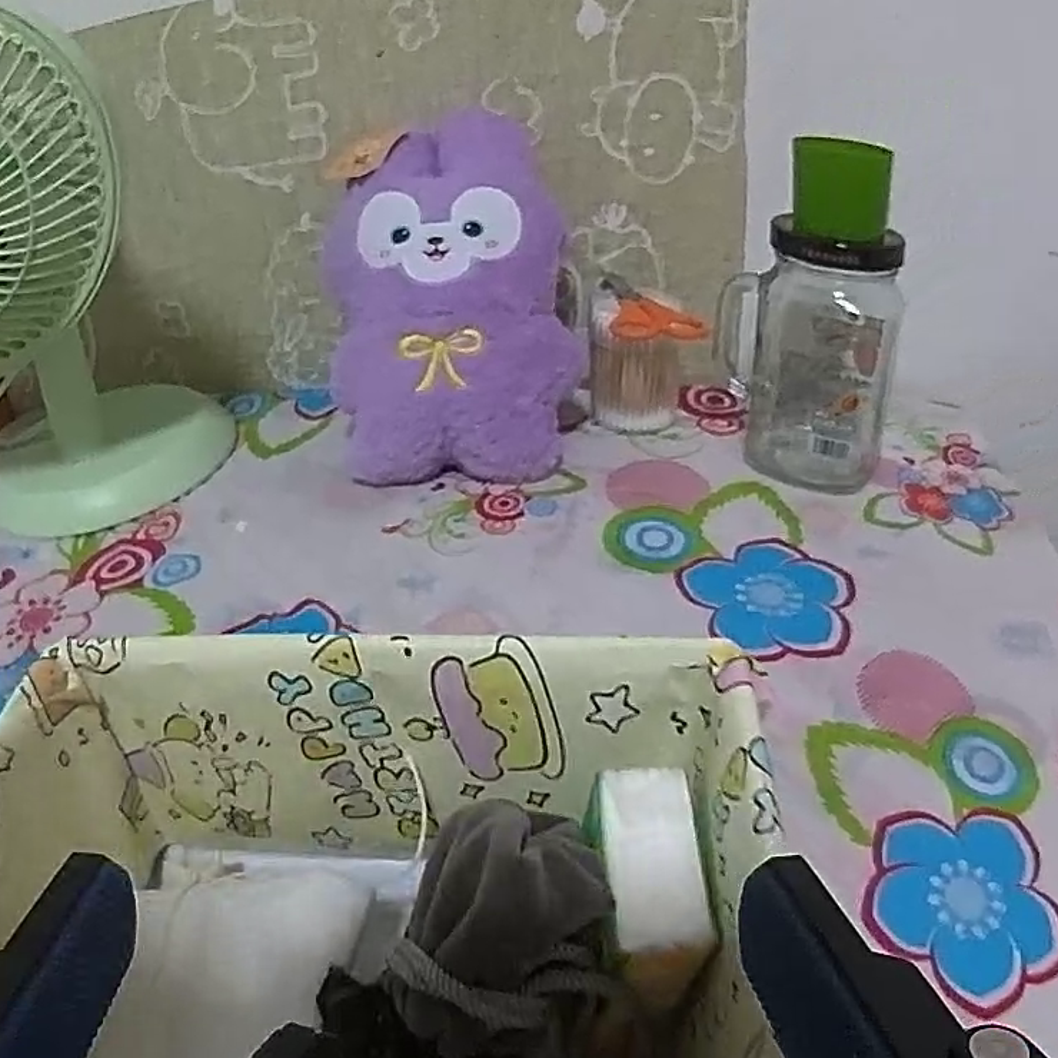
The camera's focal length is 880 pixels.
**Any idea how wide the purple plush toy seen at (x=453, y=363) is?**
11.8 centimeters

**what is distance of the purple plush toy seen at (x=453, y=363) to the camera**
44.6 centimeters

